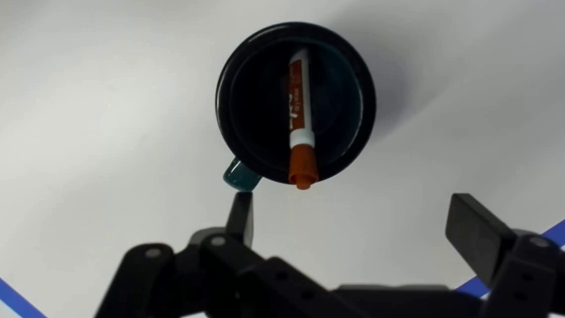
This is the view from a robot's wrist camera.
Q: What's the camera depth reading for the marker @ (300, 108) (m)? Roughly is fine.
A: About 0.25 m
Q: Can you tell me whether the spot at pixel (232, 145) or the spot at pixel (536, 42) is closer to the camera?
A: The spot at pixel (232, 145)
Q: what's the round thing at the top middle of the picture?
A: a dark mug
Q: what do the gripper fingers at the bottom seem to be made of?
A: they look like black plastic.
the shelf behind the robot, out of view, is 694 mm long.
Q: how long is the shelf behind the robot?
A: 694 mm
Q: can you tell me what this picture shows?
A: a robot gripper is above a white surface where a dark teal mug holds an orange and white marker.
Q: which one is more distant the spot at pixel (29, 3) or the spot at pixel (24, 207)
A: The spot at pixel (24, 207)
